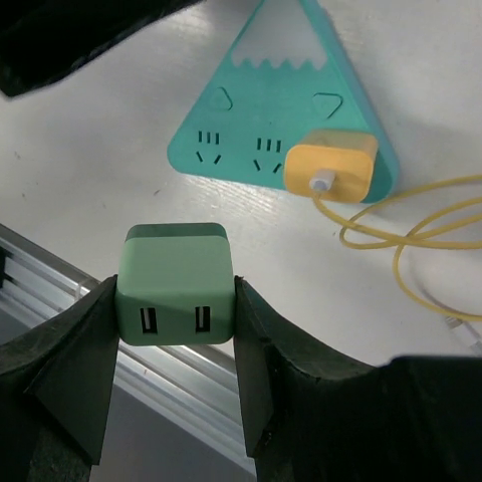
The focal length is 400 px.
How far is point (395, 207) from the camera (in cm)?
25.6
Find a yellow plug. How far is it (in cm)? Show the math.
Position in the image: (346, 153)
Endpoints: (287, 157), (373, 170)
Span in pixels = sqrt((373 - 287)**2 + (170 - 157)**2) = 87 px
Actual span ~ 4.2 cm
Distance from the camera = focal length * actual span / span in pixels = 400 * 4.2 / 87 = 19.3 cm
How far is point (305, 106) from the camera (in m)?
0.23
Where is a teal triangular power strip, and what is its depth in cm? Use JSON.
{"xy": [284, 82], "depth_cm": 22.6}
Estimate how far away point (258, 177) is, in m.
0.26
